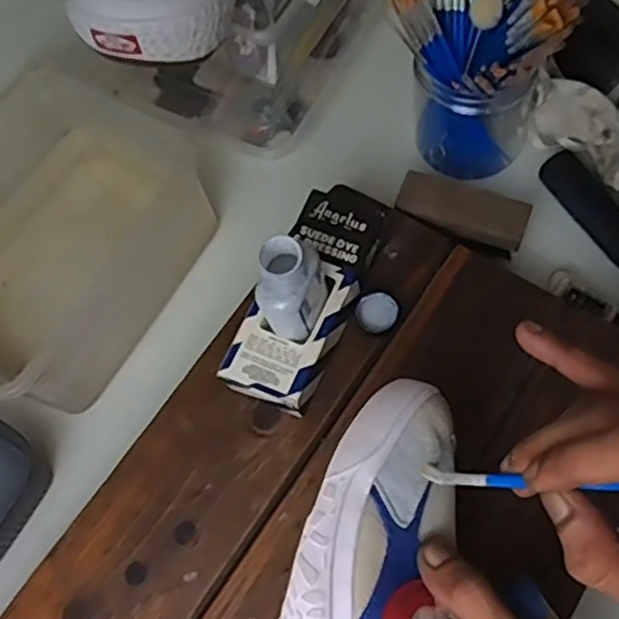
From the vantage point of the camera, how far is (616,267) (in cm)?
49.2

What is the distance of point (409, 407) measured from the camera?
33.8 cm

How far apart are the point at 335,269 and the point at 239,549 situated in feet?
0.603

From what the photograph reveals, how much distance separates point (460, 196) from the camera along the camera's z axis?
490 mm

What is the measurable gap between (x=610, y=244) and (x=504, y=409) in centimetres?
16.1

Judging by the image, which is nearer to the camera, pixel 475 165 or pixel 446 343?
pixel 446 343

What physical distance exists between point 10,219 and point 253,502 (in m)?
0.286

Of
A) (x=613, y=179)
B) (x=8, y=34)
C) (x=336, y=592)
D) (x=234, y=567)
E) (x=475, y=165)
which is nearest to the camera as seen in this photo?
(x=336, y=592)

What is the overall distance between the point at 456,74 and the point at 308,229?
155mm

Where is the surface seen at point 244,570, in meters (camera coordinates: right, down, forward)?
(-0.038, 0.159, 0.422)

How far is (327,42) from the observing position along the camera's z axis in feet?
1.905

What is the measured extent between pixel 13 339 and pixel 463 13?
1.323ft

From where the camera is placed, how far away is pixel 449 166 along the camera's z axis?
546 mm

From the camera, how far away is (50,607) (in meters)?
0.429

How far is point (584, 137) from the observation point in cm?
50.5

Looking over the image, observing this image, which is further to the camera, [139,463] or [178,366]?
[178,366]

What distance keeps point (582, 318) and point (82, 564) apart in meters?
0.355

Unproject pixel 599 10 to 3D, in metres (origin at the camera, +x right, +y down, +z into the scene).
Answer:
(0.228, -0.235, 0.525)

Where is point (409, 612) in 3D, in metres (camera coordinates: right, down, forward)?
(0.044, 0.132, 0.294)

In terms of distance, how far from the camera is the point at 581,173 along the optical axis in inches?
20.04

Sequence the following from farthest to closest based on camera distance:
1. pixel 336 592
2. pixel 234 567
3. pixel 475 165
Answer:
1. pixel 475 165
2. pixel 234 567
3. pixel 336 592

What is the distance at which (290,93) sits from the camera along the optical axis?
583 mm

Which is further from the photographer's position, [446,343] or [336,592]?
[446,343]
